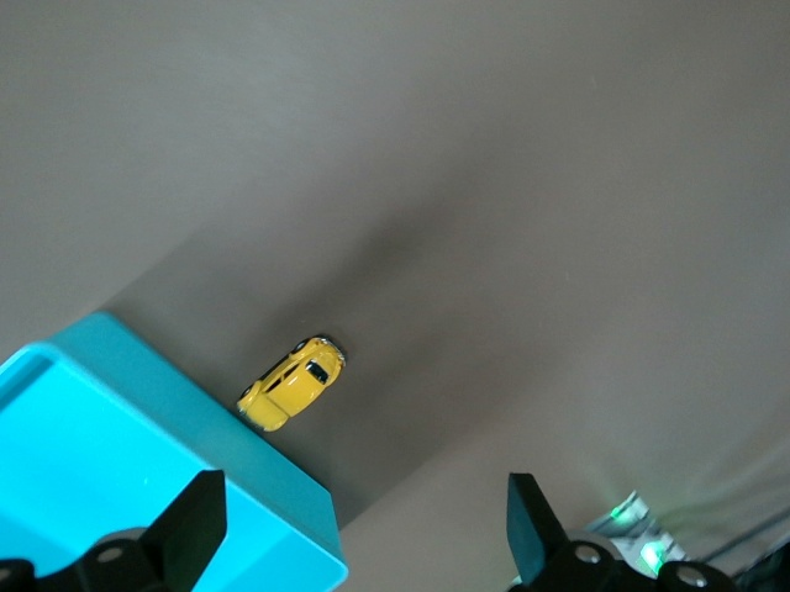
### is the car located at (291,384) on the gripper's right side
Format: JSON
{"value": false}

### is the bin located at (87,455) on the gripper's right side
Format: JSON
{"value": false}

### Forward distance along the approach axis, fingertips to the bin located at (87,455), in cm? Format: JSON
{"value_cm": 28}

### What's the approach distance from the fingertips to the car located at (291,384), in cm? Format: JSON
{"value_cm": 27}

